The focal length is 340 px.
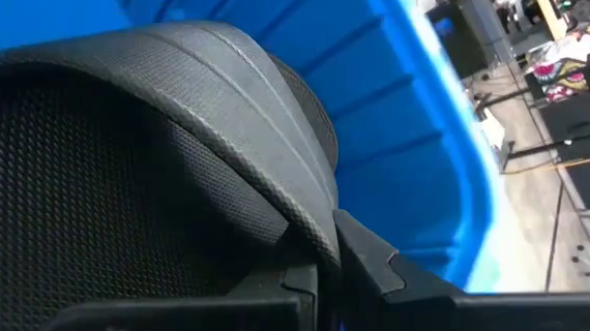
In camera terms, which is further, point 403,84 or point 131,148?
point 403,84

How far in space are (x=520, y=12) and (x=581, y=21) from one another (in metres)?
0.544

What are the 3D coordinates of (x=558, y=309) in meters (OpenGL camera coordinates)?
(0.028, -0.015, -0.035)

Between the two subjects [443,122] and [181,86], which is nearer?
[181,86]

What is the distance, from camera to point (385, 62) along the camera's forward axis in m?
0.173

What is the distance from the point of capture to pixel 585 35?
7.703 ft

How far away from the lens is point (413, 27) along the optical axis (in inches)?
6.41

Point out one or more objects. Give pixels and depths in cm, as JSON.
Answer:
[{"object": "ribbed strap", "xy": [218, 137], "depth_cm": 6.8}]

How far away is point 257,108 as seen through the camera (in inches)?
3.48

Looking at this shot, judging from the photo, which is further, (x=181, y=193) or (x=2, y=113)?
(x=181, y=193)

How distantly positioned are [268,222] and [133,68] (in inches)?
3.13

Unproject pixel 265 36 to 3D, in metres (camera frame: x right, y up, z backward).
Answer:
(-0.018, 0.078, -0.204)

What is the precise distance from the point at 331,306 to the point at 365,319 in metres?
0.015

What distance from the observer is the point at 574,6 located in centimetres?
225.8

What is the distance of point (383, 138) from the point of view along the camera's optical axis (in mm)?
191

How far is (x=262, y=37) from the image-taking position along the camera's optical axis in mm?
205

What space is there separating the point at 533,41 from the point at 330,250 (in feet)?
9.036

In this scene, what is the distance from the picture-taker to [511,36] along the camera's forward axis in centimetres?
226.8
